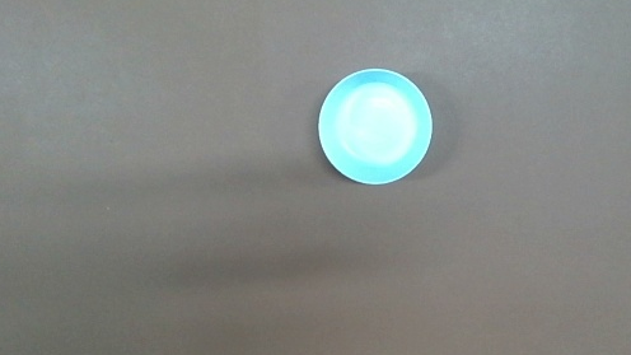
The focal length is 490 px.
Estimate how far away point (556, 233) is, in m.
0.586
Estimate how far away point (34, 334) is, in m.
0.662
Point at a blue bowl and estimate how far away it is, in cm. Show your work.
Location: (375, 115)
Edges: (375, 69), (375, 183)
Span in the image = 183 - 69 = 114 px
Actual span ≈ 12.3 cm
Depth = focal length · actual span / span in the image = 490 · 12.3 / 114 = 52.9 cm
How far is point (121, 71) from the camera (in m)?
0.557
